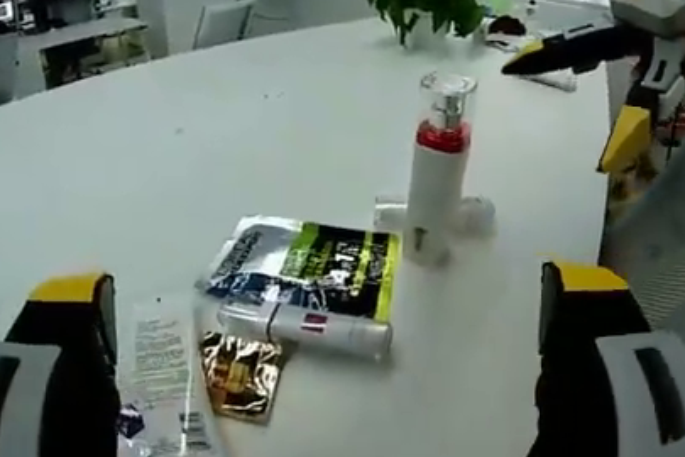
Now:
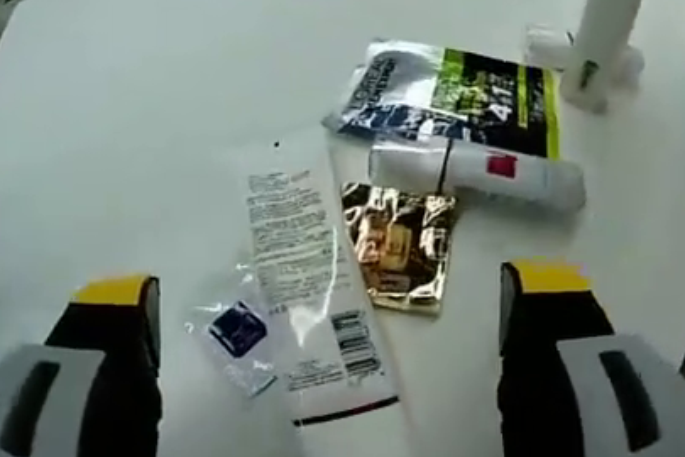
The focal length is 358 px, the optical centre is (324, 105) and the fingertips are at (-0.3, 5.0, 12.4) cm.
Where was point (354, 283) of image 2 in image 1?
[198, 396]
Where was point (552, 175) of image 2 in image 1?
[357, 332]
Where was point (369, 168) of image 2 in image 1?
[220, 322]
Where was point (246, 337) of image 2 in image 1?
[134, 426]
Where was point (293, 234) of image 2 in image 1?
[161, 362]
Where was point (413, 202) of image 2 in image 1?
[251, 347]
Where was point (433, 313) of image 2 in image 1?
[261, 422]
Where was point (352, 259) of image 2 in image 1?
[200, 381]
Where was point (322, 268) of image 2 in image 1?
[178, 384]
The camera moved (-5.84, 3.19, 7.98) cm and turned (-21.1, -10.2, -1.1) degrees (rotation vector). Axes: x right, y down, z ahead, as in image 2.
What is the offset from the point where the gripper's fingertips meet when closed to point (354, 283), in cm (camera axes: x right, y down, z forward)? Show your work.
Same point in image 1: (198, 396)
Lens distortion: too large to triangulate
Depth: about 13.5 cm
Right of the camera: about 1.3 cm
Down from the camera: about 7.4 cm
Offset = (right, down, depth) - fingertips = (1.3, 7.4, 13.5) - (-0.3, 5.0, 12.4) = (1.6, 2.4, 1.1) cm
Is that point where the fingertips would close? no
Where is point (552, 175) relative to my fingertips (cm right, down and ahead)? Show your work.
Same point in image 1: (357, 332)
Lens distortion: too large to triangulate
Depth: about 15.5 cm
Right of the camera: about 11.8 cm
Down from the camera: about 3.6 cm
Offset = (right, down, depth) - fingertips = (11.8, 3.6, 15.5) - (-0.3, 5.0, 12.4) = (12.1, -1.4, 3.1) cm
Is that point where the fingertips would close? no
